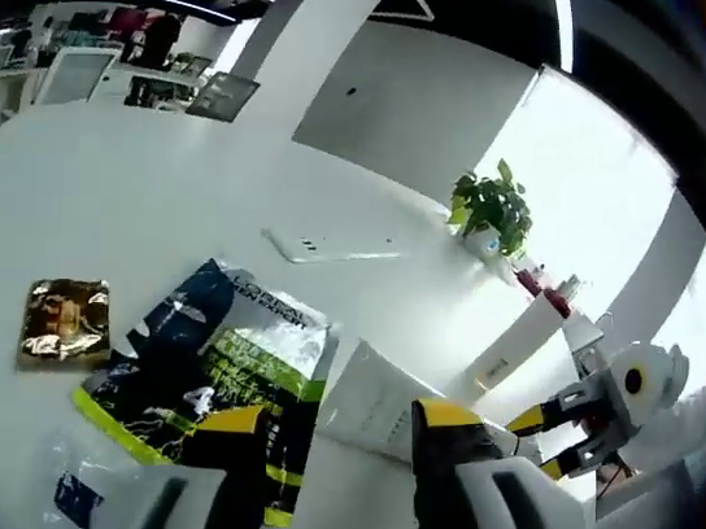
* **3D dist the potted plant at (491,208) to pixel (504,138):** 6.2 feet
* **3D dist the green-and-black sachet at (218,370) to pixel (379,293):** 0.7 feet
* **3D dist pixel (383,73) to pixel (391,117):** 2.3 feet
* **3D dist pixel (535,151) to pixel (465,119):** 2.5 feet
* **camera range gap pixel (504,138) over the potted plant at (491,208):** 4.1 feet
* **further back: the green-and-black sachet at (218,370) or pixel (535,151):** Pixel (535,151)
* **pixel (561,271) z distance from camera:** 6.3 feet
